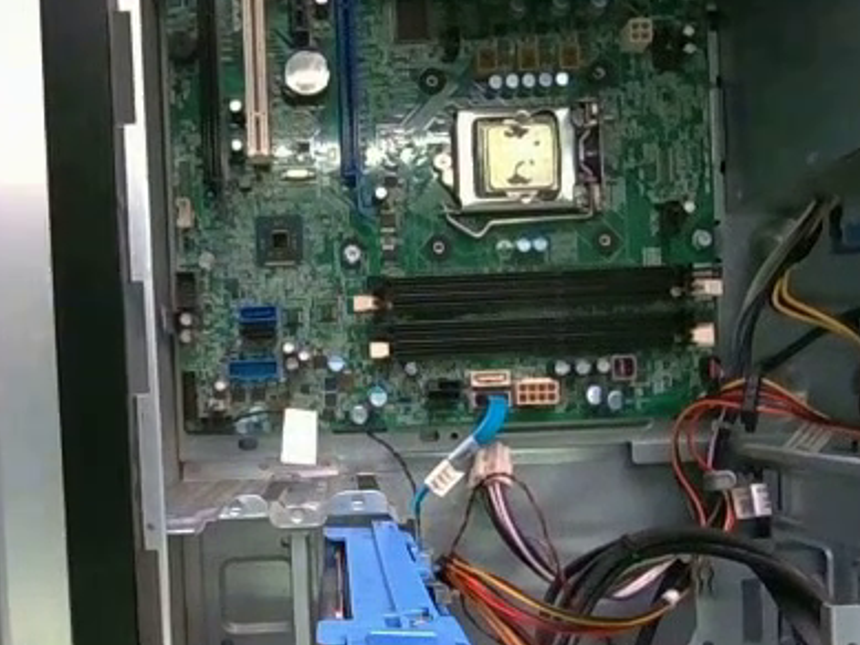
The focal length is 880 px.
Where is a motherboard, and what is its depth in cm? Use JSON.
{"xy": [443, 180], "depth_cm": 39.3}
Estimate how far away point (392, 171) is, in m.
0.395
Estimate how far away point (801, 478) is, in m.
0.331
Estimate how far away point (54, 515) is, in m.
0.419
